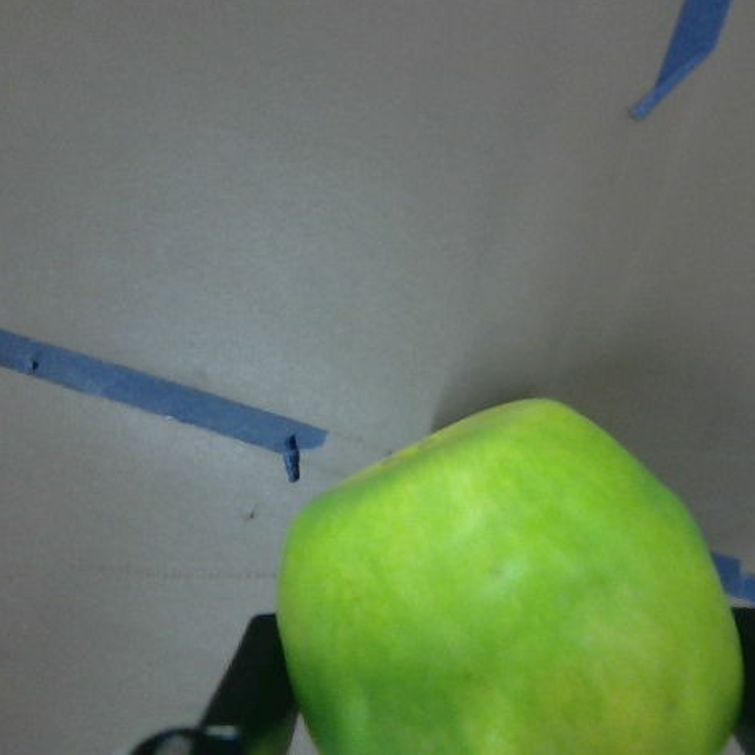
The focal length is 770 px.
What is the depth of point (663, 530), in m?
0.133
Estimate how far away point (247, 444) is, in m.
0.201
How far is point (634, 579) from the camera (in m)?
0.123
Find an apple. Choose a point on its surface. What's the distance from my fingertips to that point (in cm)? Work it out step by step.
Where the fingertips would meet: pixel (503, 635), depth: about 16.0 cm
Apple: pixel (500, 591), depth: about 12.3 cm
Ahead = object depth - fingertip depth = 12.3 - 16.0 = -3.7 cm
Right of the fingertips: about -0.3 cm
Down from the fingertips: about -2.0 cm
Straight-line distance = sqrt(ahead^2 + right^2 + down^2) = sqrt((-3.7)^2 + (-0.3)^2 + (-2.0)^2) = 4.2 cm
